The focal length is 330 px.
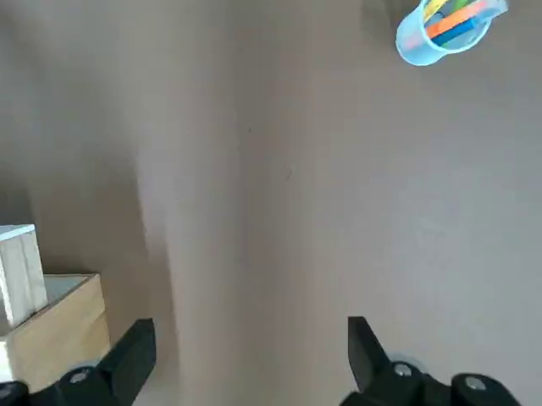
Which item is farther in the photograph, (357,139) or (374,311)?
(374,311)

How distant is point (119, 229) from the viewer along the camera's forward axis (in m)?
0.585

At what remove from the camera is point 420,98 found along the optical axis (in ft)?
1.712

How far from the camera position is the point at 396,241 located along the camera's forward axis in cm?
57.1

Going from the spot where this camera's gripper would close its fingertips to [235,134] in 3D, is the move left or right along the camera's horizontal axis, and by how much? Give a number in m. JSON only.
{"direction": "left", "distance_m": 0.051}

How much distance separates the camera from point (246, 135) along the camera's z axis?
543mm

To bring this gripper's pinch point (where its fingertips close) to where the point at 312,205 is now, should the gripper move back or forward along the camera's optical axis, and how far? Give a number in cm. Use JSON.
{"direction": "forward", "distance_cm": 40.8}

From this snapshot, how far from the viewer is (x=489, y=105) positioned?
1.706ft

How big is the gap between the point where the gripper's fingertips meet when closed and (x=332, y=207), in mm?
425

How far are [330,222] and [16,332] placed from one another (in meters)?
0.477

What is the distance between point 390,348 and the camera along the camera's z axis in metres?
0.613

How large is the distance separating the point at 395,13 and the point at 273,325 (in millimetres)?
562

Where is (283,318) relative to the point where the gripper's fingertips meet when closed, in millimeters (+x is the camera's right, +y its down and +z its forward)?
(29, 158, 452)

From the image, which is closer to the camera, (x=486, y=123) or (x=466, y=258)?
(x=486, y=123)

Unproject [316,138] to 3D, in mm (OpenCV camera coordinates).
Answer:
(73, -109, 540)

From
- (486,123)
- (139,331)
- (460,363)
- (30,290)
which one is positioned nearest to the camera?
(139,331)

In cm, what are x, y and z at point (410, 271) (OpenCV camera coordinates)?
(24.6, 11.9, 58.1)

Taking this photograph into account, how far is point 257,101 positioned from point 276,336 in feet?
1.398

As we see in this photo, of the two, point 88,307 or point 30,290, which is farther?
point 88,307

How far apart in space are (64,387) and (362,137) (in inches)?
20.35

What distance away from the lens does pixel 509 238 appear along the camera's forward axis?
22.13 inches

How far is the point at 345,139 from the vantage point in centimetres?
53.9

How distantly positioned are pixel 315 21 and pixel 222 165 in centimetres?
26.9

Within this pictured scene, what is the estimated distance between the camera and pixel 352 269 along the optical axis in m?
0.584

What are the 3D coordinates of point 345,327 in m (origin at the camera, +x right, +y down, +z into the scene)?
(0.137, 0.230, 0.608)

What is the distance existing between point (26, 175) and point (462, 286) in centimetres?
79.8

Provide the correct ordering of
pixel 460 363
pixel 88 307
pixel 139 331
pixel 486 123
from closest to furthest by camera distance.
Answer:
pixel 139 331
pixel 486 123
pixel 88 307
pixel 460 363
